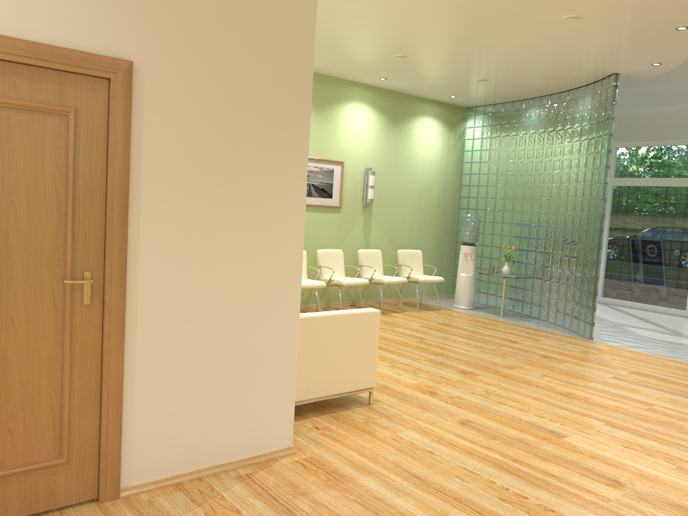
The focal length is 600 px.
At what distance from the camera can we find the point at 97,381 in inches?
112

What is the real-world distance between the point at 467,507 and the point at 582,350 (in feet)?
14.7

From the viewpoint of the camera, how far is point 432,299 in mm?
10276

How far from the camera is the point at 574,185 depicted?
325 inches

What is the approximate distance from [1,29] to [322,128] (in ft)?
20.4

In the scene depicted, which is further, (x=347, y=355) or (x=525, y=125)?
(x=525, y=125)

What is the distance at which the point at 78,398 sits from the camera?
2801 mm

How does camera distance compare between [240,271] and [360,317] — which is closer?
[240,271]

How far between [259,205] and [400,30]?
3.67 m

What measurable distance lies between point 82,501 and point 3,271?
1.18 metres

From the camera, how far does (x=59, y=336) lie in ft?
8.92

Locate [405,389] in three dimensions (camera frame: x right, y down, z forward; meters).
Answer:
(0.52, 1.11, 5.05)

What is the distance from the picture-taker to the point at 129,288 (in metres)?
2.89

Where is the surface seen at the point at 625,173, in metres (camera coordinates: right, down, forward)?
(5.14, -1.54, 10.89)

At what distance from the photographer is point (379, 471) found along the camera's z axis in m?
3.44

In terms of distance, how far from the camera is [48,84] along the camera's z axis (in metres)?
2.58

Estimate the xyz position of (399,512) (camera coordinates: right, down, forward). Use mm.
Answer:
(278, 1275, 2987)

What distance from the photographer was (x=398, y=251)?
31.0 ft

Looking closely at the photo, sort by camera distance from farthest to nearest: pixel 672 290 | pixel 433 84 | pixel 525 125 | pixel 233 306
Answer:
pixel 672 290
pixel 525 125
pixel 433 84
pixel 233 306

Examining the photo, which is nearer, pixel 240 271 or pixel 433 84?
pixel 240 271

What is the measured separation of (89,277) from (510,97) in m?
7.89

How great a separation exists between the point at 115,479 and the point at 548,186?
24.7 feet

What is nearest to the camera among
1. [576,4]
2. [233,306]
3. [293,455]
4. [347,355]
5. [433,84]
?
[233,306]
